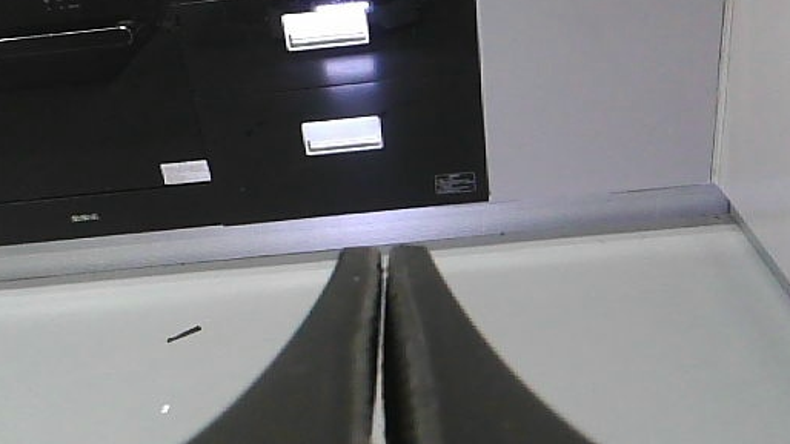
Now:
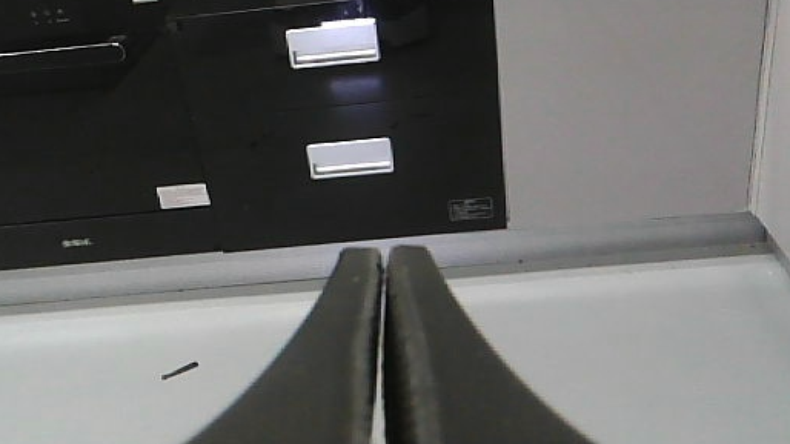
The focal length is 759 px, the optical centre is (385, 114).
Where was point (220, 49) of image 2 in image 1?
[221, 33]
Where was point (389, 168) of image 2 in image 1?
[379, 144]
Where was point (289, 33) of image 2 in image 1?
[285, 17]
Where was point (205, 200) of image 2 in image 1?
[206, 176]
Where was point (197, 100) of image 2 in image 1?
[199, 81]
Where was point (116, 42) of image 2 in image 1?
[123, 26]
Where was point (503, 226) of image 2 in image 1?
[485, 199]
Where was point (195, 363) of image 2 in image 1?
[199, 327]
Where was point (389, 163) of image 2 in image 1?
[379, 140]
